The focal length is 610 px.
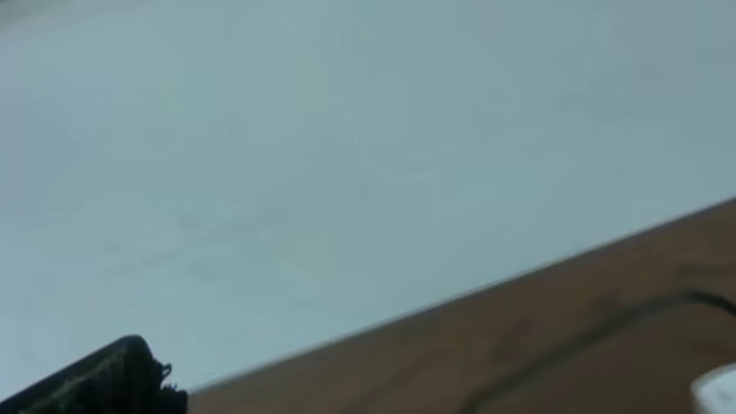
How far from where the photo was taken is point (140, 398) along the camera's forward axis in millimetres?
94

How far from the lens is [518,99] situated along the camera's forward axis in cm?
49.6

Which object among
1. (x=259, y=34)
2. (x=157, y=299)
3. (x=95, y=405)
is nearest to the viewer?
(x=95, y=405)

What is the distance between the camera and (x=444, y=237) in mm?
551

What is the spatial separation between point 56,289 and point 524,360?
0.40 metres

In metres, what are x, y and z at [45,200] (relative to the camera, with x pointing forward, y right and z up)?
(0.533, -0.261, 0.007)

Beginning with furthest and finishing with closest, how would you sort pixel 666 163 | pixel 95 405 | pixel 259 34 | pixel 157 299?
pixel 157 299 > pixel 666 163 > pixel 259 34 > pixel 95 405

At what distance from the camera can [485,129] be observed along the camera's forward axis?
508mm

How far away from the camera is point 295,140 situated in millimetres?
510

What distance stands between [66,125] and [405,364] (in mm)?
335

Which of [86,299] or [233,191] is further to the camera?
[86,299]

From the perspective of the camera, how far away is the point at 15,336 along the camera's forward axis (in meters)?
0.59

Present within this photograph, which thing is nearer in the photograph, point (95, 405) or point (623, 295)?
point (95, 405)

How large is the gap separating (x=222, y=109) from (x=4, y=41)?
16.1cm

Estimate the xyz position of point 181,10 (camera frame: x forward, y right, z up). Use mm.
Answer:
(470, -139, 149)

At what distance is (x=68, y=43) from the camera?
480 millimetres

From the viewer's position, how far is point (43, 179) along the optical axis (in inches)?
20.72

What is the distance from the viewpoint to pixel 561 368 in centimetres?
44.1

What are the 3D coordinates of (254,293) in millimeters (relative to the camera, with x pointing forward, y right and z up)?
(566, -99, -77)

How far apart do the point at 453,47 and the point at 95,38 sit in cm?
27.3

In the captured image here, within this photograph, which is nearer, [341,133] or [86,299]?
[341,133]

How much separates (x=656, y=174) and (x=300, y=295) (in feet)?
1.12

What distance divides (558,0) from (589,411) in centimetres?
30.8
